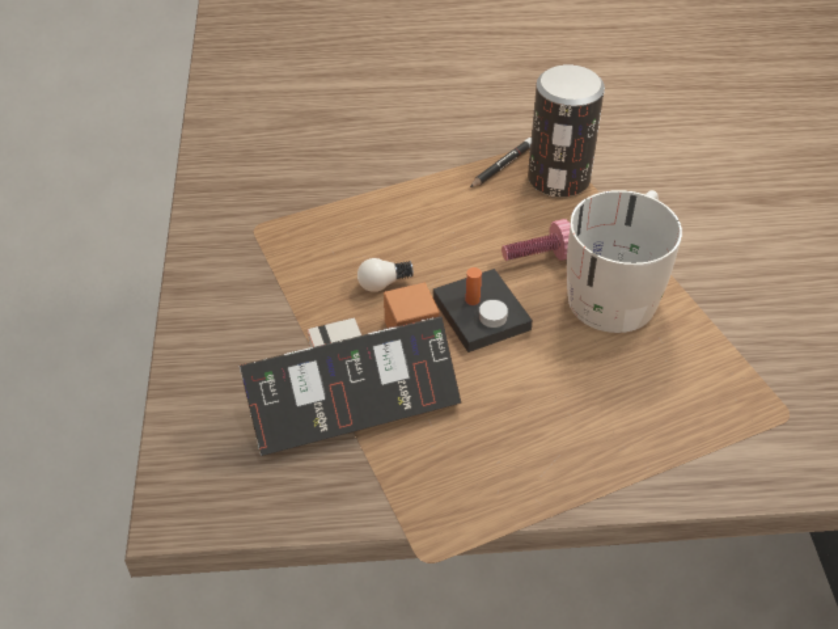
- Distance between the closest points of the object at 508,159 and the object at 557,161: 2.0 centimeters
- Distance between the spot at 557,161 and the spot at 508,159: 8.1 centimeters
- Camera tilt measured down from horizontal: 47 deg
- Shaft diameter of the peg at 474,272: 1.3 centimeters
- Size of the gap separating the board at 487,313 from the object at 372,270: 2.4 centimeters
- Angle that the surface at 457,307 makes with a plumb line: 90 deg
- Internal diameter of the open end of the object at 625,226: 9.3 centimeters
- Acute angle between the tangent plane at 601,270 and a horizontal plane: 89 deg
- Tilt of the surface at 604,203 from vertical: 1 deg
